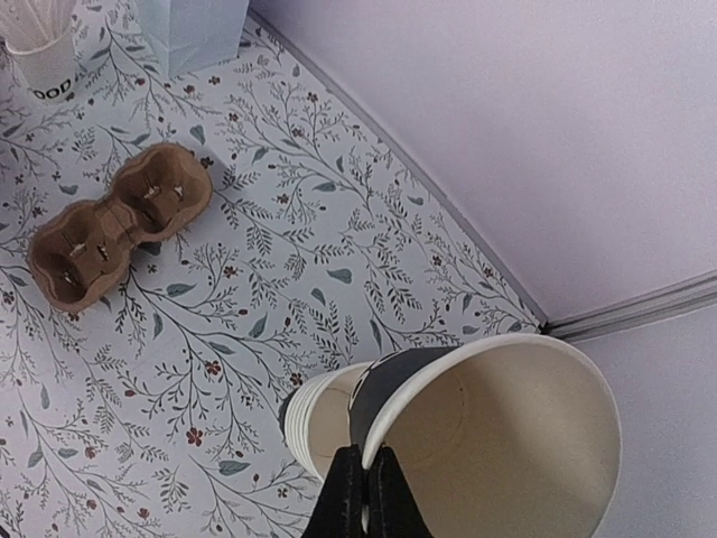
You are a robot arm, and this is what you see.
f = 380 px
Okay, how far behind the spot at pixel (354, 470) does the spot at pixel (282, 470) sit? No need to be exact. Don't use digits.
Twenty-eight centimetres.
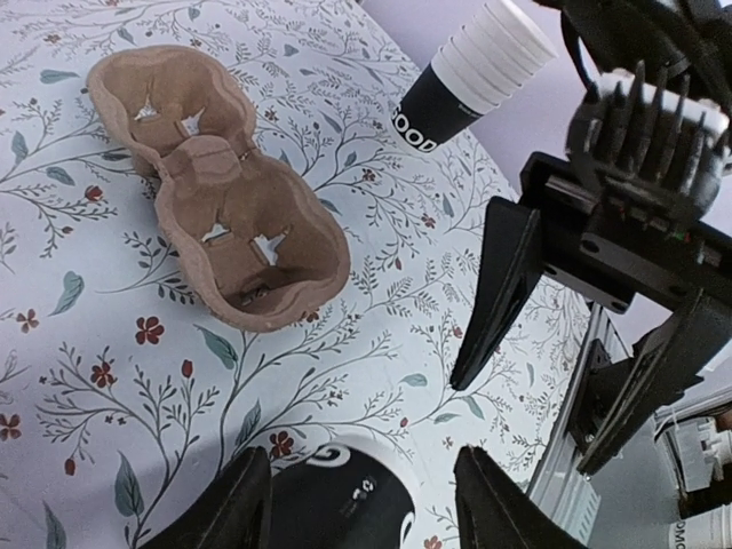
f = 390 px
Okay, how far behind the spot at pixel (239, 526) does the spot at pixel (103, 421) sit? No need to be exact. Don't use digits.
Eight centimetres.
